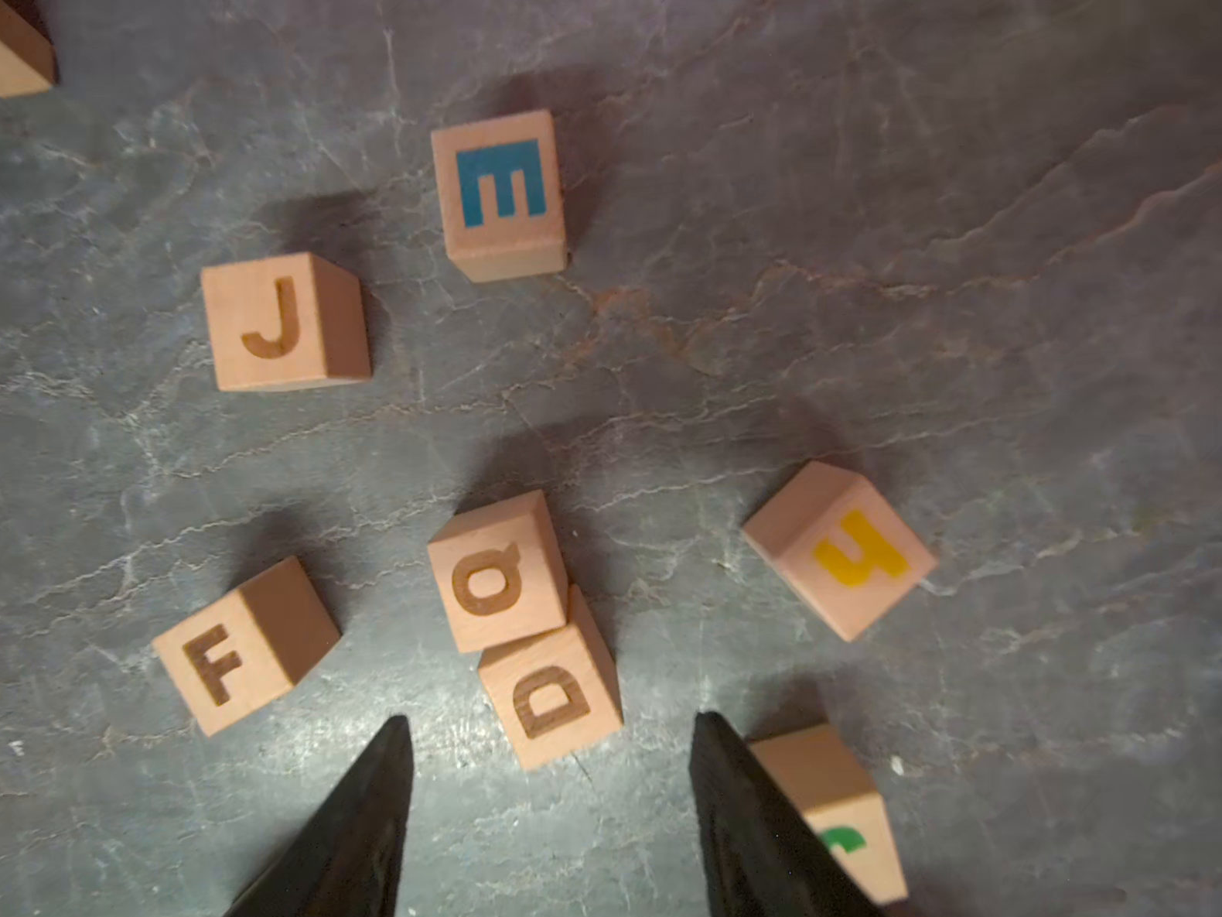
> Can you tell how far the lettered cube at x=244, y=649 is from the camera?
About 13.9 cm
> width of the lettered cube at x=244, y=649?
About 2.9 cm
